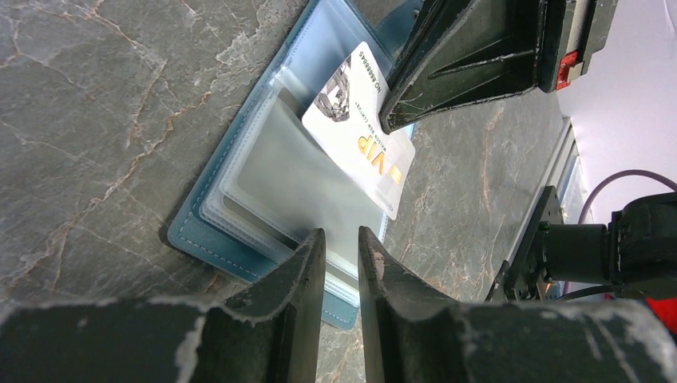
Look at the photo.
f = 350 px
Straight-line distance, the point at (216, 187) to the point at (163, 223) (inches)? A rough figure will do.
1
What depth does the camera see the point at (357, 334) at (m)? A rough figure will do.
0.18
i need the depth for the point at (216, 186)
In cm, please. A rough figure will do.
12
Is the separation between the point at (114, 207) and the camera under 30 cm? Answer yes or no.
yes
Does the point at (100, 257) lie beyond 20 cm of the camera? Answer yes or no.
no
